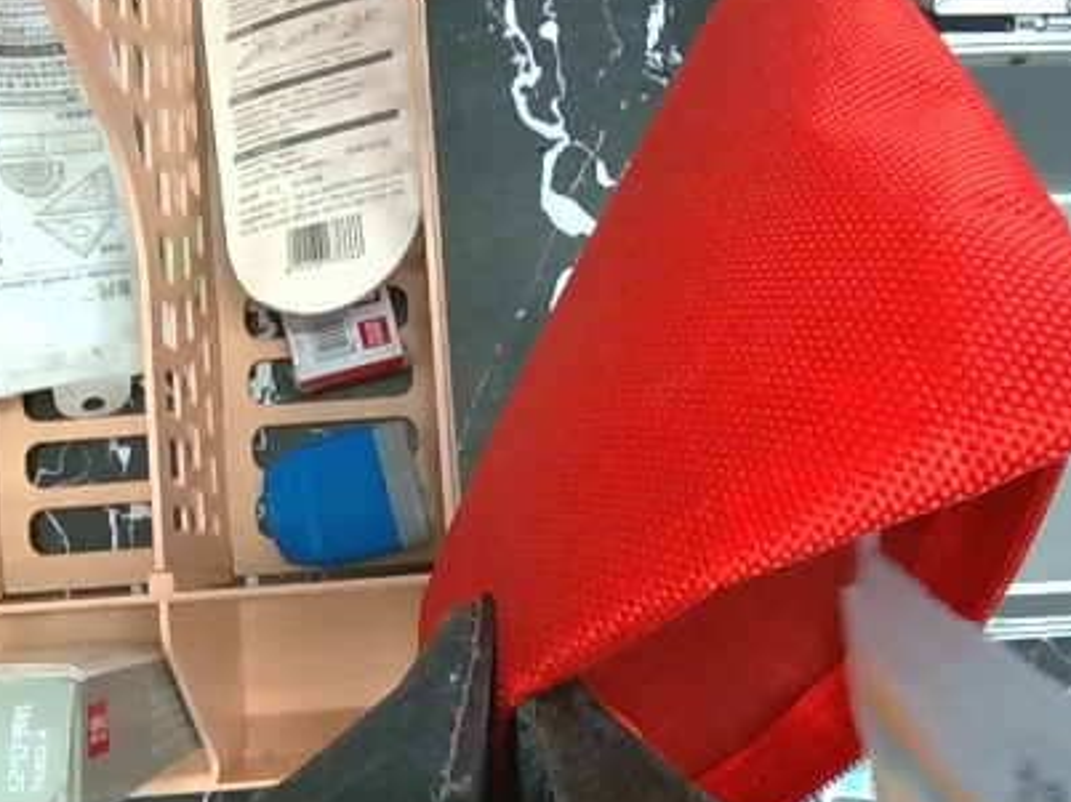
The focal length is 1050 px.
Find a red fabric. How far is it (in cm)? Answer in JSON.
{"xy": [835, 326], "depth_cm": 10.4}
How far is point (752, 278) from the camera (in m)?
0.12
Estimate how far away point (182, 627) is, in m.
0.30
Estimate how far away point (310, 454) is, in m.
0.35
